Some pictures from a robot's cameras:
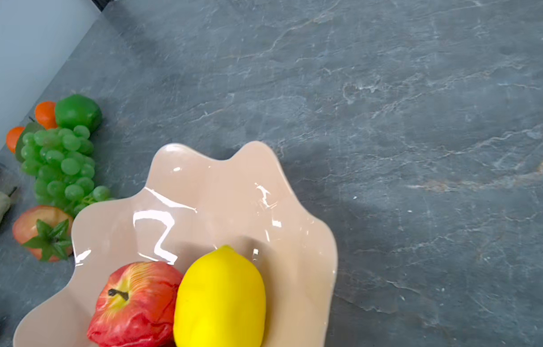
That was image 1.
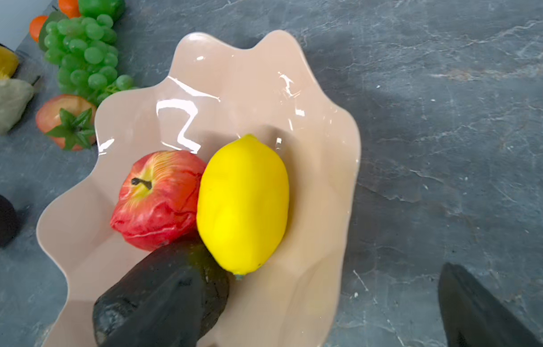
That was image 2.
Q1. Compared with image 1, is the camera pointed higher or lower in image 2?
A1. lower

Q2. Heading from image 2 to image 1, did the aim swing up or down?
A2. up

